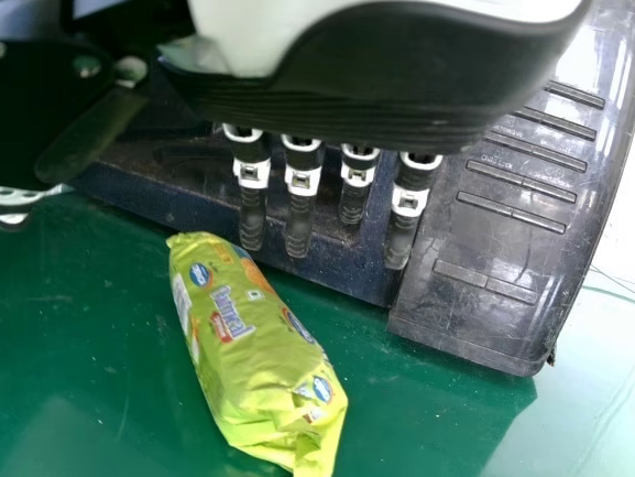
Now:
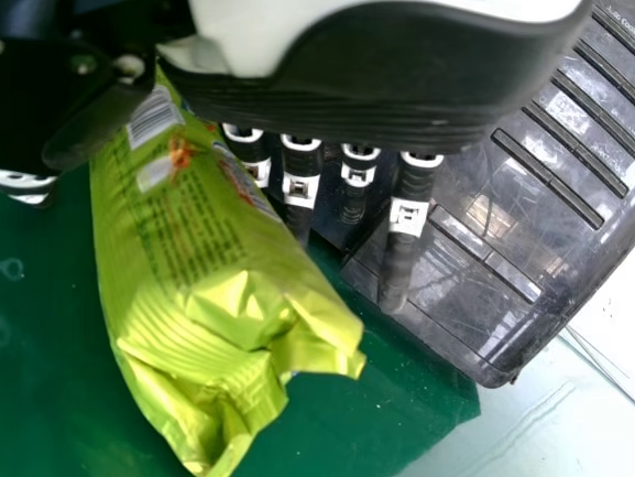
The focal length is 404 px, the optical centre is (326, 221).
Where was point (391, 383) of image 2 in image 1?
[446, 397]
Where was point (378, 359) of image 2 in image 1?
[432, 382]
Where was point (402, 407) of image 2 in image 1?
[457, 411]
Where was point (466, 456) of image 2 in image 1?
[516, 433]
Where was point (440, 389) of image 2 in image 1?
[489, 389]
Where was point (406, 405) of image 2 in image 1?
[460, 409]
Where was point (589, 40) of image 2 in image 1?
hidden
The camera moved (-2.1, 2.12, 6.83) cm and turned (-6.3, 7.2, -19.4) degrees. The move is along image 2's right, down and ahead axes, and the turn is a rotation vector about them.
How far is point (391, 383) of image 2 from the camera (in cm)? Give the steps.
In image 1: (446, 397)
Lens distortion: too large to triangulate
Estimated depth ≈ 17.4 cm
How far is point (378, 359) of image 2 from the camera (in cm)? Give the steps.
In image 1: (432, 382)
Lens distortion: too large to triangulate
Estimated depth ≈ 18.7 cm
